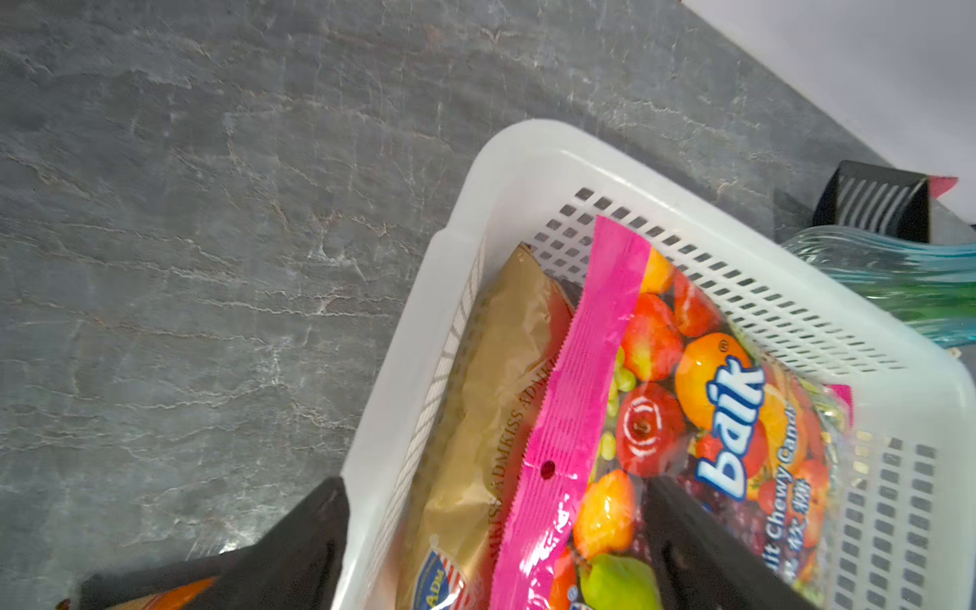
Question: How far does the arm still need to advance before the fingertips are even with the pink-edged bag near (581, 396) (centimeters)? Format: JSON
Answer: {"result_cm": 5.9}

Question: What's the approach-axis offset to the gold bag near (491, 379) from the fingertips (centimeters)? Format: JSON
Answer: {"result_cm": 8.1}

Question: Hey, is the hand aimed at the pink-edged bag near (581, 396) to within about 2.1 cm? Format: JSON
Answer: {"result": false}

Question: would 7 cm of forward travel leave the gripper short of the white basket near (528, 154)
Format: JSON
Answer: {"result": true}

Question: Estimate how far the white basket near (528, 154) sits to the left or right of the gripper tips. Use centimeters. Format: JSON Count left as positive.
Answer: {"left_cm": -1.5}

